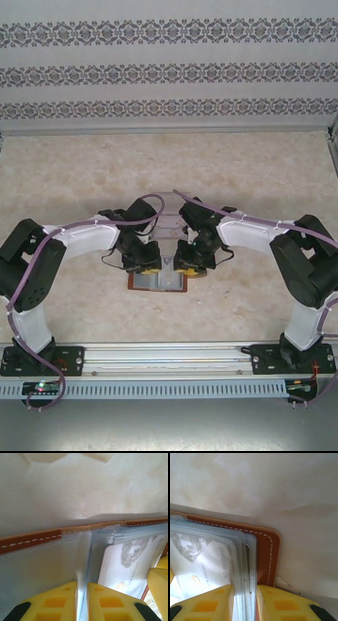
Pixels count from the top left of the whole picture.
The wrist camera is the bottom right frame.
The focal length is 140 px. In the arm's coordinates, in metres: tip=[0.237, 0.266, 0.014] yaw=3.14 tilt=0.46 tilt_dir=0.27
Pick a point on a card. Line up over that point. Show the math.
Card: at (203, 561)
Where the gripper would land: (246, 590)
Offset right in the picture ≈ -0.029 m
Offset up in the picture ≈ 0.019 m
Picture right, in the arm's axes = (cos(yaw), sin(yaw)) = (cos(3.14), sin(3.14)) = (-1.000, 0.002)
Picture up, in the arm's axes = (-sin(yaw), cos(yaw)) = (-0.002, -1.000)
Move = offset right × picture right + offset up × picture up = -0.029 × (-1.000, 0.002) + 0.019 × (-0.002, -1.000) = (0.029, -0.019) m
Goal = tip + move = (0.237, 0.266) + (0.029, -0.019) = (0.266, 0.247) m
Length of the move = √(0.029² + (-0.019)²) = 0.035 m
Already lined up (within 0.02 m)? 0.035 ≥ 0.02, so no
